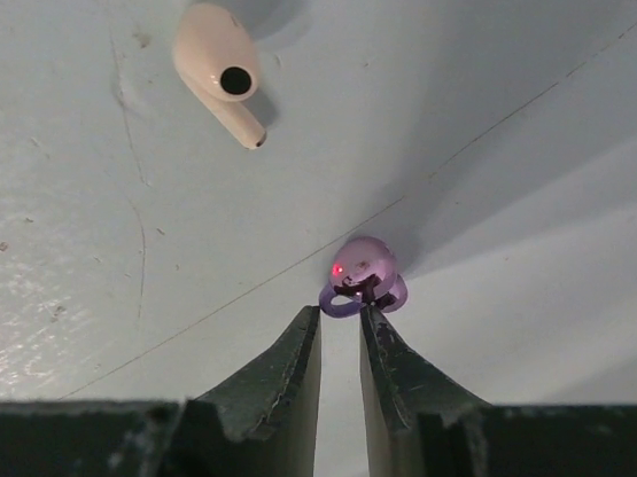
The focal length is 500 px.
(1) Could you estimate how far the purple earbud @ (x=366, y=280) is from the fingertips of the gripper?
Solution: That's about 1.4 centimeters.
